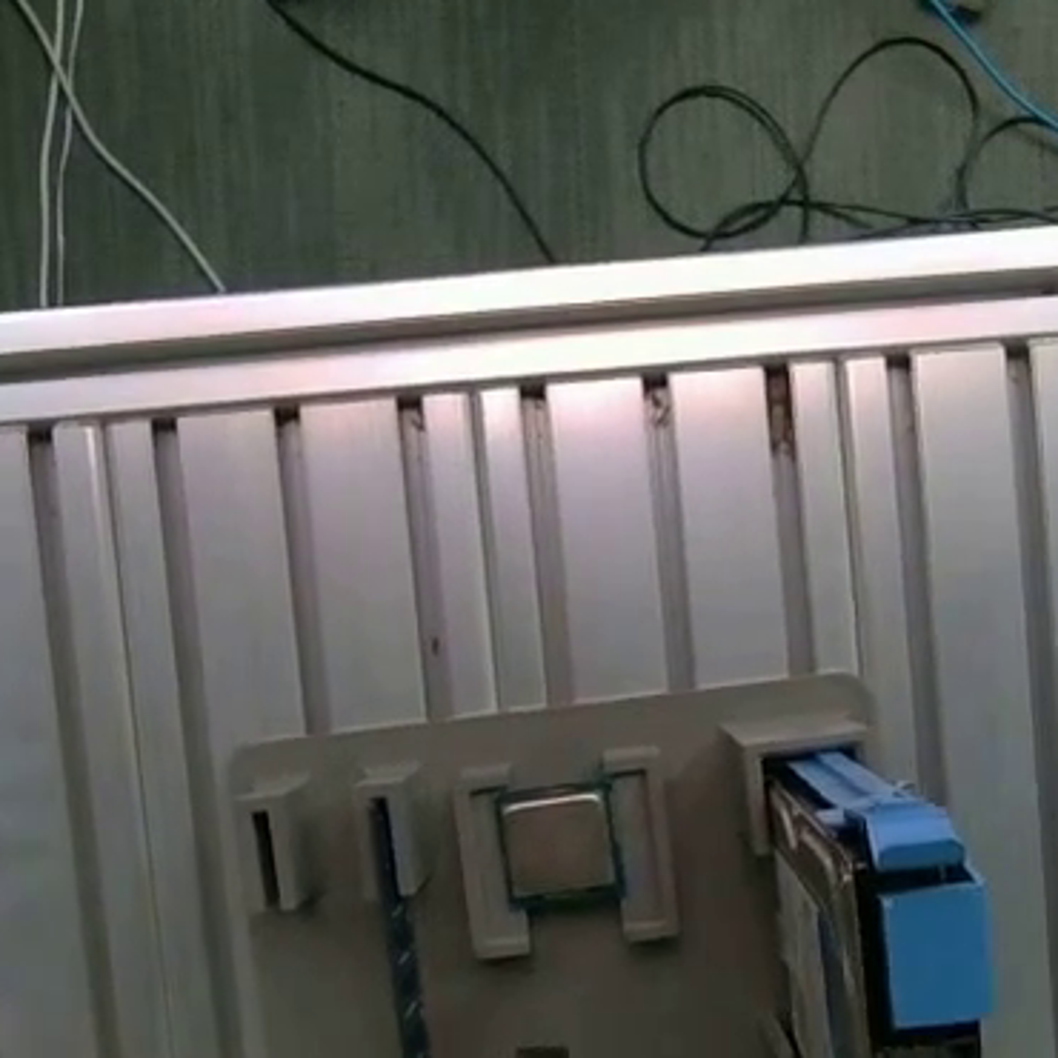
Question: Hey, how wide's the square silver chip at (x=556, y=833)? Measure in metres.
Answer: About 0.033 metres.

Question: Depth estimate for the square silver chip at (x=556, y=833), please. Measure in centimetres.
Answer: The depth is 35.3 centimetres.

